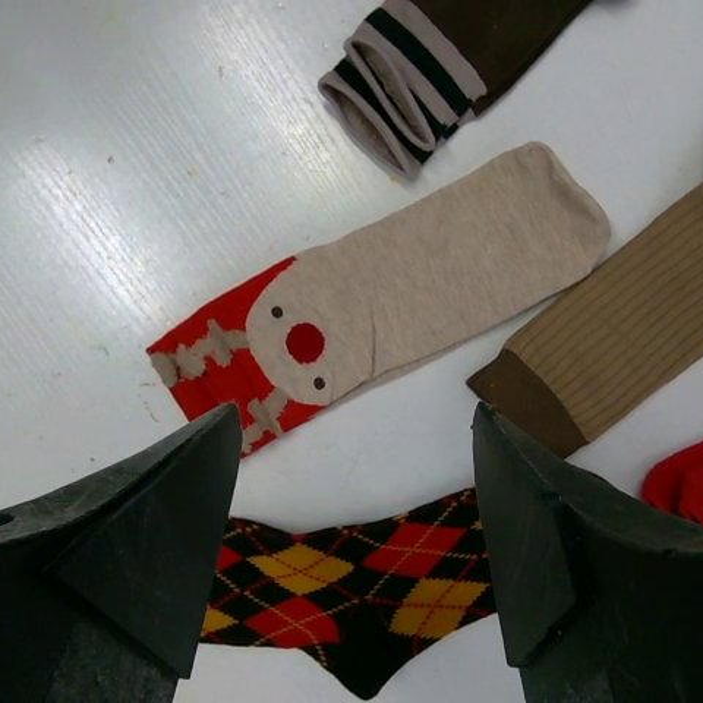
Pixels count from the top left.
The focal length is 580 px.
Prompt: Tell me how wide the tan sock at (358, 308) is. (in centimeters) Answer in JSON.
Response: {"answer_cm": 8}

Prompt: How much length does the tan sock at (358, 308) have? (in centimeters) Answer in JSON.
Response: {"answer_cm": 24}

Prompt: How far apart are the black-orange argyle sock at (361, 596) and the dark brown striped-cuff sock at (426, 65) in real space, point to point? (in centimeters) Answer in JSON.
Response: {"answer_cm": 29}

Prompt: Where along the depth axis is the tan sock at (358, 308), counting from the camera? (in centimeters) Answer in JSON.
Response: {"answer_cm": 31}

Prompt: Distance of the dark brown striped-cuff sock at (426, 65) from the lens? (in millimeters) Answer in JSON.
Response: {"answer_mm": 297}

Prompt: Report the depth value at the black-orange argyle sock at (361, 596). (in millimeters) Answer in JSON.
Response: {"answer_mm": 327}

